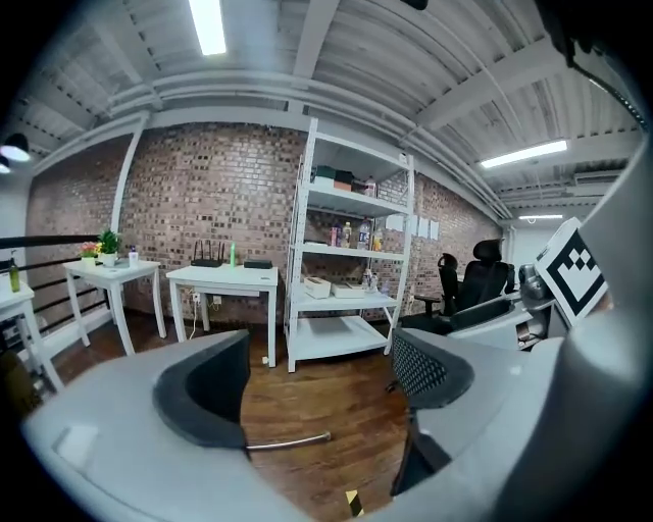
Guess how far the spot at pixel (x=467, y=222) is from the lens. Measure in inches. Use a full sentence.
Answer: The camera sees the spot at pixel (x=467, y=222) at a depth of 105.0 inches.
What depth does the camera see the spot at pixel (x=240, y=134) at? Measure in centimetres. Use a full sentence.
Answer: The camera is separated from the spot at pixel (x=240, y=134) by 129.9 centimetres.
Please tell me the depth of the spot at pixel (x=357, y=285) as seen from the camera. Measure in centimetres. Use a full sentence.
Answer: Measured from the camera, the spot at pixel (x=357, y=285) is 132.5 centimetres away.
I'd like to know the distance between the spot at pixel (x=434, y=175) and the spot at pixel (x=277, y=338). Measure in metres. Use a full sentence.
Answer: Taking depth into account, the spot at pixel (x=434, y=175) and the spot at pixel (x=277, y=338) are 3.412 metres apart.
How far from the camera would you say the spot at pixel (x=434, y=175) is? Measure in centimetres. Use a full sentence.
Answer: The distance from the camera to the spot at pixel (x=434, y=175) is 218.7 centimetres.
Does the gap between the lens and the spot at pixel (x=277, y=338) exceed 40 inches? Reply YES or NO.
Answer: YES.
